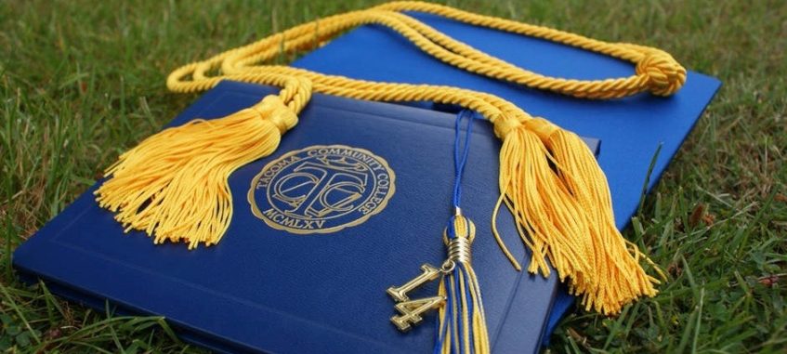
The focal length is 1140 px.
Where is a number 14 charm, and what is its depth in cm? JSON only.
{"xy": [416, 305], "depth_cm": 39.1}
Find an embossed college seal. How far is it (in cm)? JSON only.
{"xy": [321, 190], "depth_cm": 44.3}
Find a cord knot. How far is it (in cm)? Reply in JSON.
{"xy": [662, 72], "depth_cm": 50.5}
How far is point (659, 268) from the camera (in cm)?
43.4
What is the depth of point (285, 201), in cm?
44.2
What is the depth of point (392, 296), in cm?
39.9
